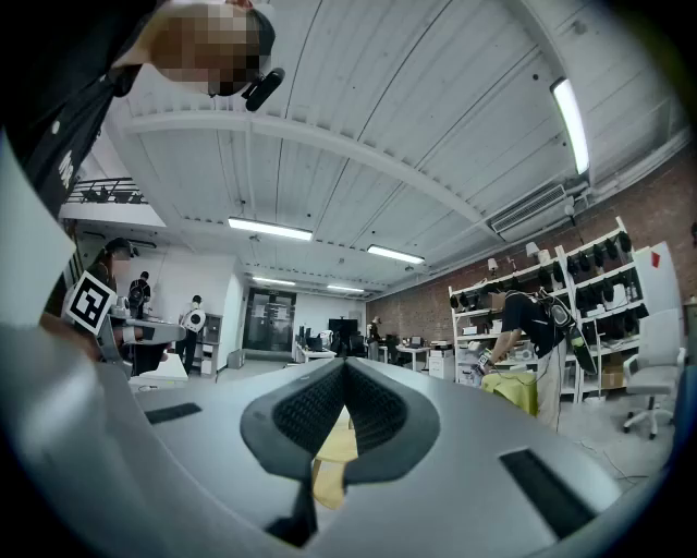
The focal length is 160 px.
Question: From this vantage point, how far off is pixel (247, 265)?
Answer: approx. 4.48m

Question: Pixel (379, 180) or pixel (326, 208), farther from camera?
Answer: pixel (326, 208)

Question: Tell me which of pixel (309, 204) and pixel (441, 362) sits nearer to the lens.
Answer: pixel (309, 204)

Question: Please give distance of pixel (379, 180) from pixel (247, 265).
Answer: approx. 4.33m

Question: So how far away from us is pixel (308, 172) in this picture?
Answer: approx. 1.79m

